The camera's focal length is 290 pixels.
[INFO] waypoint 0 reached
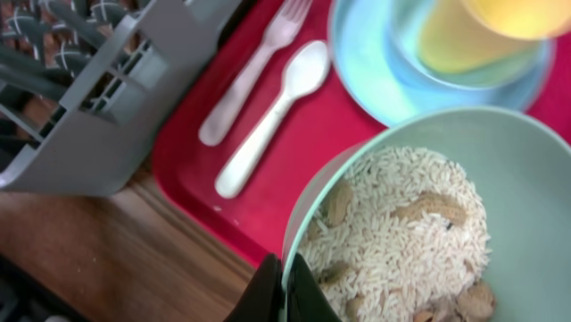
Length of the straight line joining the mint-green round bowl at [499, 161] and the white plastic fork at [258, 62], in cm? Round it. Approximately 20 centimeters.
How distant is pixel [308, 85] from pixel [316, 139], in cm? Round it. Approximately 5 centimeters.
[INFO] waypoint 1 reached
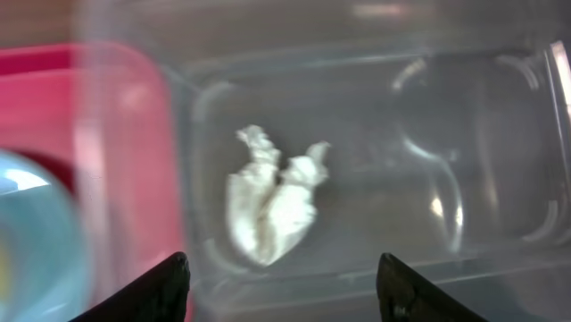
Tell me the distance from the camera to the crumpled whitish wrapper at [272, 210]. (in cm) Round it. Approximately 21 centimeters.
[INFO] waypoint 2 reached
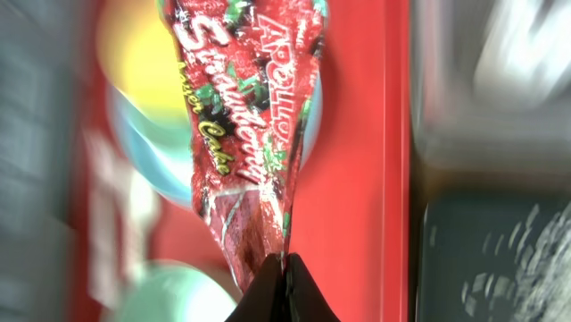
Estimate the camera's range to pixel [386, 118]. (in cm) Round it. Approximately 23 centimeters.
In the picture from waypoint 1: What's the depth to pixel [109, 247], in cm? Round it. Approximately 22 centimeters.
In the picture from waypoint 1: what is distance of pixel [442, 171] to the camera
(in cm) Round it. Approximately 23 centimeters.
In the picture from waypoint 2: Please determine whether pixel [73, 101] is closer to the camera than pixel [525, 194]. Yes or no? No.
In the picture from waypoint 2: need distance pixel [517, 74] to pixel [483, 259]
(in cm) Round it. Approximately 13 centimeters.
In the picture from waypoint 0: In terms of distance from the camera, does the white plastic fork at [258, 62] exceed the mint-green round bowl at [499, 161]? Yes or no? Yes.
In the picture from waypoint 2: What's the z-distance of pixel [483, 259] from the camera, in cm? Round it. Approximately 20 centimeters.
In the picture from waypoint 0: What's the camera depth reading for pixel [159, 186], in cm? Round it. Approximately 25 centimeters.
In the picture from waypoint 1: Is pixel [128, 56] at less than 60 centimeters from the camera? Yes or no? Yes.
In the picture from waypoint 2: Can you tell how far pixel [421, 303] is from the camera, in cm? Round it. Approximately 21 centimeters.
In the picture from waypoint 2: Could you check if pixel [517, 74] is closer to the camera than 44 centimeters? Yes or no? Yes.
